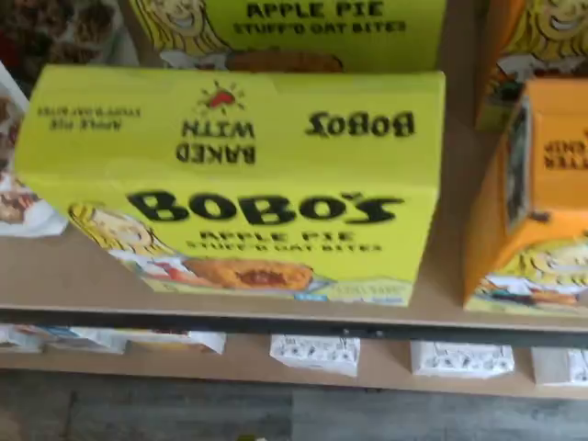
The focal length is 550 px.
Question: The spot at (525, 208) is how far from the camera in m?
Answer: Approx. 0.189 metres.

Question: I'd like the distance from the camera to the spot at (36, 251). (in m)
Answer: Approx. 0.361 metres.

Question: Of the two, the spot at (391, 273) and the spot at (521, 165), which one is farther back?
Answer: The spot at (391, 273).

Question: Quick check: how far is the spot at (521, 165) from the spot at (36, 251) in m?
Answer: Approx. 0.301 metres.

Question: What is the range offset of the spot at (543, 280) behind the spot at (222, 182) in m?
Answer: Approx. 0.050 metres.

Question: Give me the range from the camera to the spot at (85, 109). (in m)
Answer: Approx. 0.207 metres.

